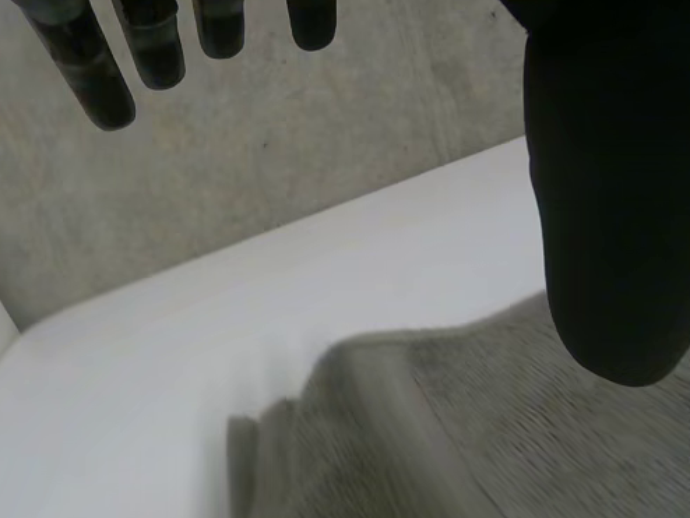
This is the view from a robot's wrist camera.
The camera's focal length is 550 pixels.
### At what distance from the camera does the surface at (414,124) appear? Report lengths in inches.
26.8 in.

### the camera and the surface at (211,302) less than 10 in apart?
No.

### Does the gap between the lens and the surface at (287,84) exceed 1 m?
No.

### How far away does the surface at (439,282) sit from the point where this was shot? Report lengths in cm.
41.6 cm.

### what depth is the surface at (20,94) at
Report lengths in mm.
582 mm.

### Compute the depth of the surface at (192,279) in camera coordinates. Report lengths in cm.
60.6 cm.

